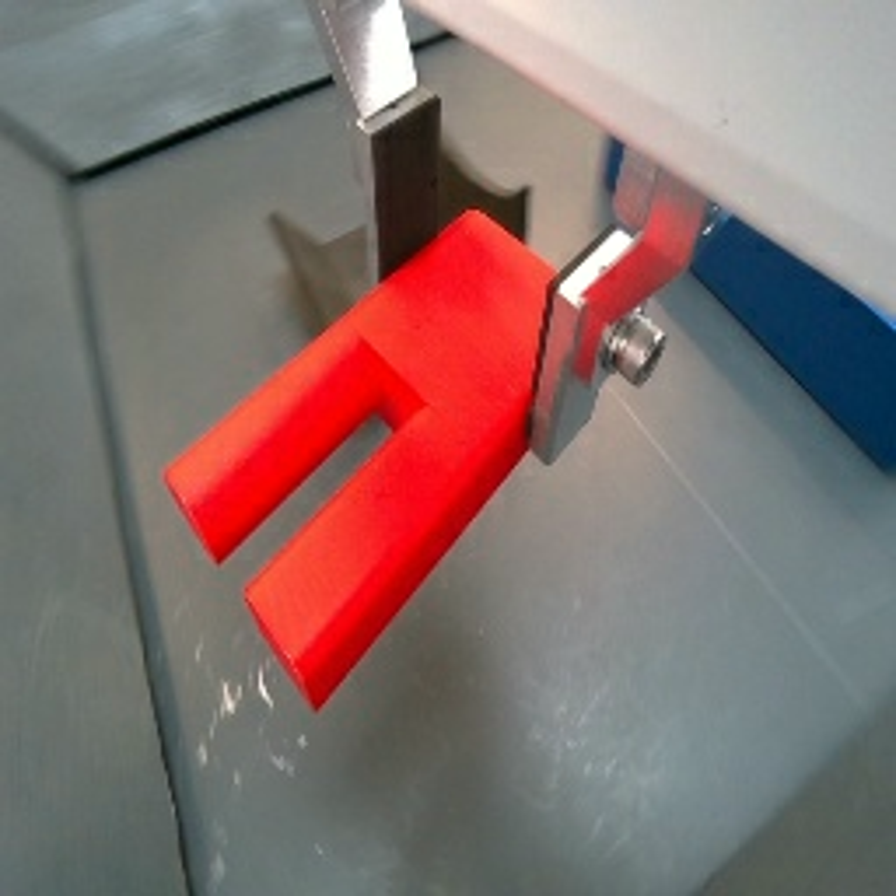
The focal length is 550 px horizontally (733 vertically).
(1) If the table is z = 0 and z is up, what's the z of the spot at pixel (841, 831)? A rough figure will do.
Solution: 1 in.
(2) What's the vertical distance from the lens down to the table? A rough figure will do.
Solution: 9 in.
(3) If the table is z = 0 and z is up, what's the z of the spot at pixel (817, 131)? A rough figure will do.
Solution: 8 in.
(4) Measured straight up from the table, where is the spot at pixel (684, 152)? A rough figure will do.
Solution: 7 in.
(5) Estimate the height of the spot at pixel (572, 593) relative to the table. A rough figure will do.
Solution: 0 in.
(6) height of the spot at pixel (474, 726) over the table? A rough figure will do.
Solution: 0 in.
